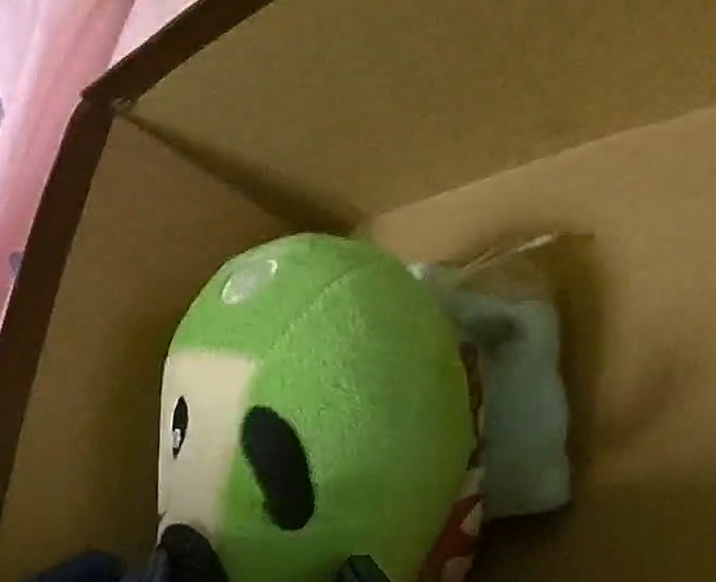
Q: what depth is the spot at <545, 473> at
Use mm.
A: 200
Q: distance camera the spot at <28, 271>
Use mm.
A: 225
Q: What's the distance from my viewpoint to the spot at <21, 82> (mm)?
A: 520
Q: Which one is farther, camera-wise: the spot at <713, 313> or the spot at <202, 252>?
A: spot at <202, 252>
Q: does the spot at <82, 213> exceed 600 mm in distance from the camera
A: No
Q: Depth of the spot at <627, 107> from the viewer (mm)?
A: 233
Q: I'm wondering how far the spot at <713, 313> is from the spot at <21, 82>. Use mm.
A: 478
